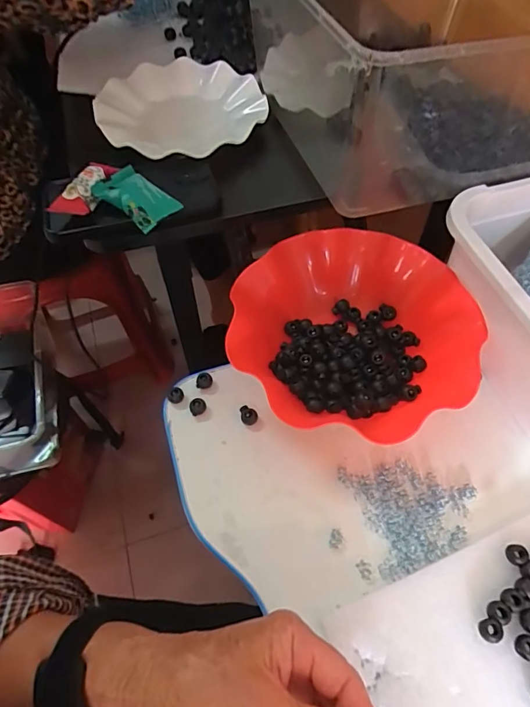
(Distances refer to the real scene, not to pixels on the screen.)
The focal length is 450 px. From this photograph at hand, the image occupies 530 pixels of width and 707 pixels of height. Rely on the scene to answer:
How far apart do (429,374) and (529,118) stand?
28.9cm

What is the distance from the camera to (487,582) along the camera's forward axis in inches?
13.29

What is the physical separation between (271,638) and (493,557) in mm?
195

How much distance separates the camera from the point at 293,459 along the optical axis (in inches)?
15.98

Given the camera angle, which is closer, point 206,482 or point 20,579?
point 20,579

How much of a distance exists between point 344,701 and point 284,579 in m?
0.11

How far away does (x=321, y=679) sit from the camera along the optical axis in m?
0.25

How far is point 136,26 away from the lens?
0.69 m

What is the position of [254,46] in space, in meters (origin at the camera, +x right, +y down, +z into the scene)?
(-0.012, -0.358, 0.520)

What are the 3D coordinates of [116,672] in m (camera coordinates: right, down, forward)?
(-0.086, 0.185, 0.260)

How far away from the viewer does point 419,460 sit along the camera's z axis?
1.311ft

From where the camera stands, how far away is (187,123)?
1.778 ft

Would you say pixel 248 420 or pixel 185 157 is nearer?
pixel 248 420

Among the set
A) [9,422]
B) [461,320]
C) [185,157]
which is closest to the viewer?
[461,320]

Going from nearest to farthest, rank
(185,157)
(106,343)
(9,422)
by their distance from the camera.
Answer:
(185,157)
(9,422)
(106,343)

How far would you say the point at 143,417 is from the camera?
109.5 cm

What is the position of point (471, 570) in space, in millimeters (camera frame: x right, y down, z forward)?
(159, 167, 345)

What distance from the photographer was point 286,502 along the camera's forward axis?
1.262 ft

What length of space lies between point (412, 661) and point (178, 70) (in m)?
0.65

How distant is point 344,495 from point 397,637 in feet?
0.35

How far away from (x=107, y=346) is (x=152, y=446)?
383 millimetres

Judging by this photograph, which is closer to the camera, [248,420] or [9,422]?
[248,420]

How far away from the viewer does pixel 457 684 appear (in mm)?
306
